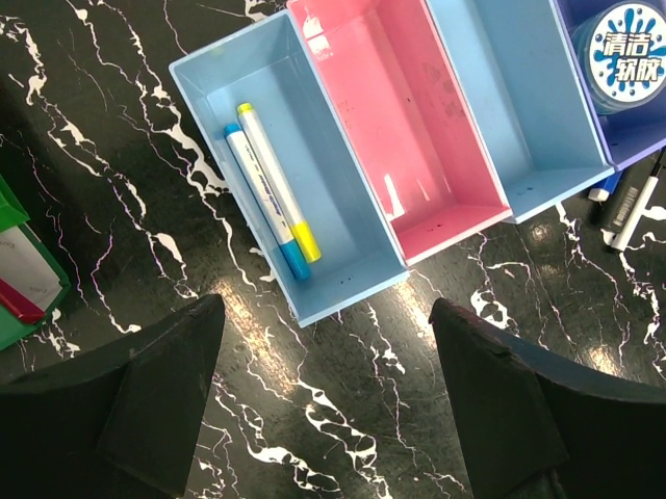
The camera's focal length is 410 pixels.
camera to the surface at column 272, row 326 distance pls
0.321 meters.
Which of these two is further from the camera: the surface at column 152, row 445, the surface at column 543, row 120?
The surface at column 543, row 120.
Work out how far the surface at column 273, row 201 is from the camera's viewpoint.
0.295 meters.
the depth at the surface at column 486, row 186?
0.262 meters.
